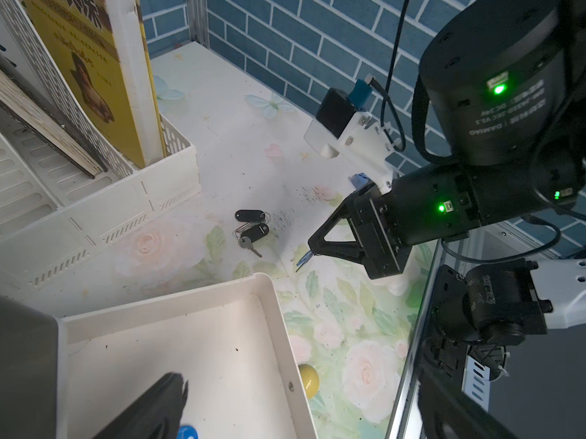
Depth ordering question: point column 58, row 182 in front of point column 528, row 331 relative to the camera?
No.
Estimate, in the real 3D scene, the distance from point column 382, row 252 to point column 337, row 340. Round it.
Somewhere around 20 centimeters.
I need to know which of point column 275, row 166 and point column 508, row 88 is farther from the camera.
Point column 275, row 166, it's more distant.
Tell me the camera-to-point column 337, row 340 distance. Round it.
It's 34 centimeters away.
